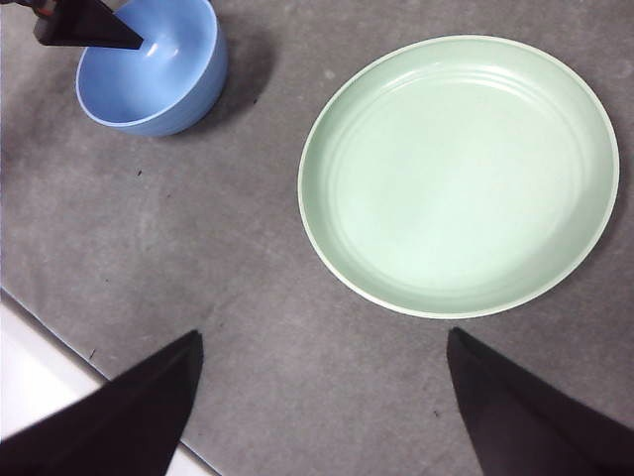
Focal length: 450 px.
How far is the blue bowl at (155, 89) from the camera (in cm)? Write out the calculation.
Physical span ≈ 12.8 cm
Edges: (78, 67), (227, 67)
Span in pixels = 227 - 78 = 149 px
Distance = focal length × physical span / span in pixels = 450 × 12.8 / 149 = 38.7 cm
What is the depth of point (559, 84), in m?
0.29
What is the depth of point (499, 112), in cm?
31.8
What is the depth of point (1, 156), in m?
0.47
